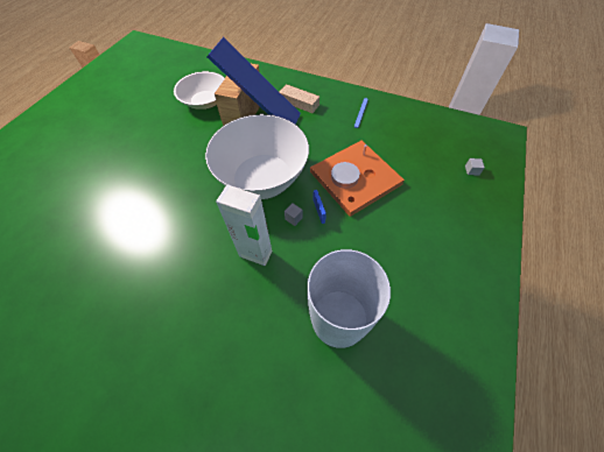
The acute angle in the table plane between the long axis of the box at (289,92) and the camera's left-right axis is 30 degrees.
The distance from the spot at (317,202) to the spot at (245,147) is 19.9 cm.
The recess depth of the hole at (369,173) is 0.8 cm.
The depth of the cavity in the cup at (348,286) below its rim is 13.8 cm.
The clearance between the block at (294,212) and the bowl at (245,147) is 2.8 cm.
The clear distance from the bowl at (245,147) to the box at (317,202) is 3.8 cm.
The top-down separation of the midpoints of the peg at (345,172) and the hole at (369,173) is 5.0 cm.
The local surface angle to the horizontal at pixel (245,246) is 90 degrees.
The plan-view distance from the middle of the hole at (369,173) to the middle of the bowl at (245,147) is 21.1 cm.
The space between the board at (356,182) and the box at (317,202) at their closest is 2.9 cm.
